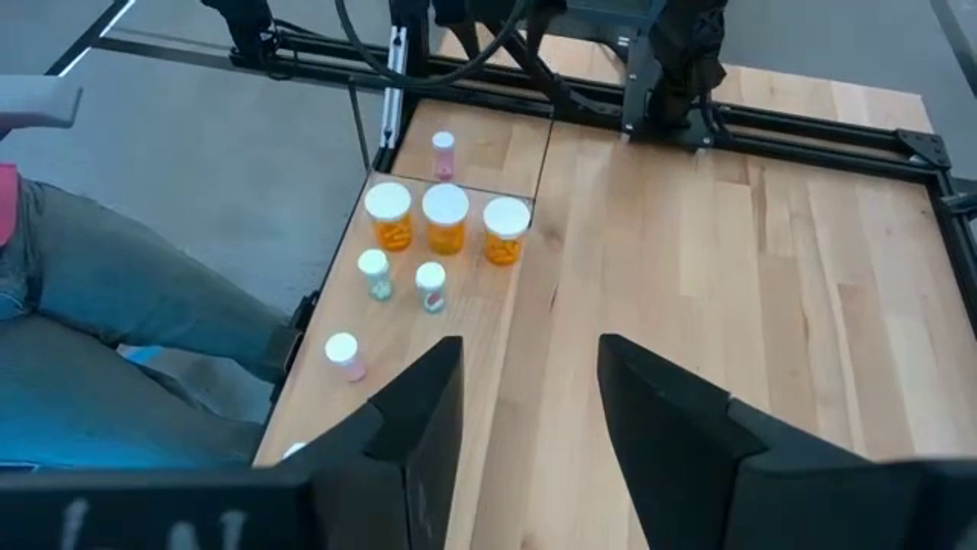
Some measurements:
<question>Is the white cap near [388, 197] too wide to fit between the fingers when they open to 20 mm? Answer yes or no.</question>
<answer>yes</answer>
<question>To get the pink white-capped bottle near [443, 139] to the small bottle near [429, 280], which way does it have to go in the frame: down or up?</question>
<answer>down</answer>
